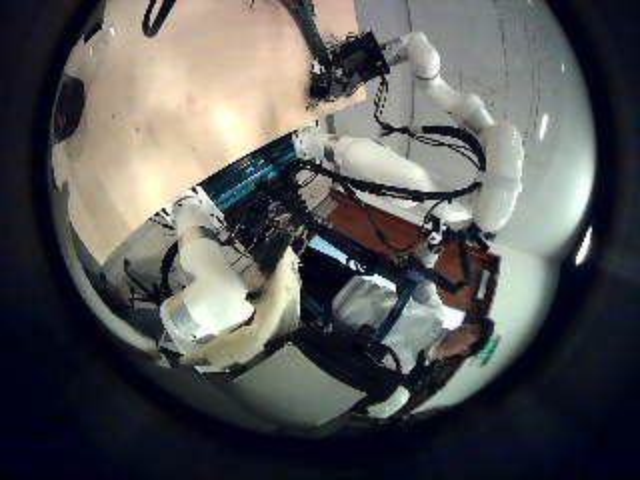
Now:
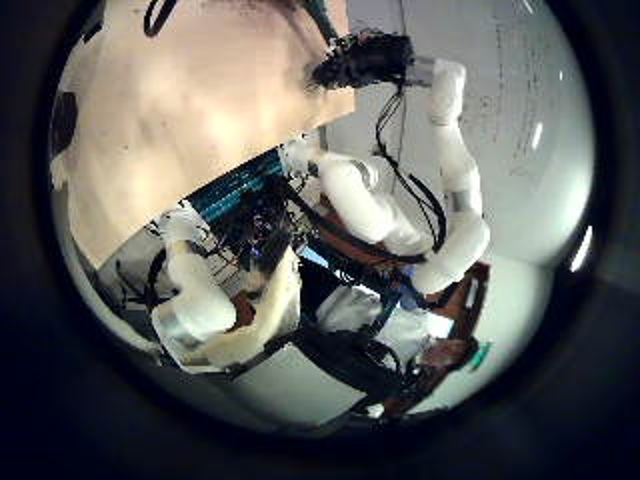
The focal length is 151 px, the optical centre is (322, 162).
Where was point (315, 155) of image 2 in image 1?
[328, 141]
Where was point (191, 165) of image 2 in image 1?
[205, 149]
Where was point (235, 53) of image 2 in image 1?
[249, 38]
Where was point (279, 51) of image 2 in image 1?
[291, 37]
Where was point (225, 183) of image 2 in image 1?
[239, 169]
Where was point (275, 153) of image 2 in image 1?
[289, 139]
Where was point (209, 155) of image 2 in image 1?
[224, 138]
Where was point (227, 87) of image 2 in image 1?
[242, 71]
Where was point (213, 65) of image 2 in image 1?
[227, 49]
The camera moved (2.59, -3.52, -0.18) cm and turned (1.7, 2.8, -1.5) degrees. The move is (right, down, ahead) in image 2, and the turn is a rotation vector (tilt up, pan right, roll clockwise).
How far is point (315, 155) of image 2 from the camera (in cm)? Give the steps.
Match in image 1: (328, 141)
Lens distortion: small
Without the rotation = (328, 141) rotated by (-1.7, -2.8, 1.5) degrees = (321, 146)
Disparity in y = 146 - 155 = -9 px, too small to triangulate
Depth by eye ≈ 47.3 cm
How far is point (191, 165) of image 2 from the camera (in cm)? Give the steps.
Match in image 1: (205, 149)
Lens distortion: too large to triangulate
Depth by eye ≈ 28.1 cm
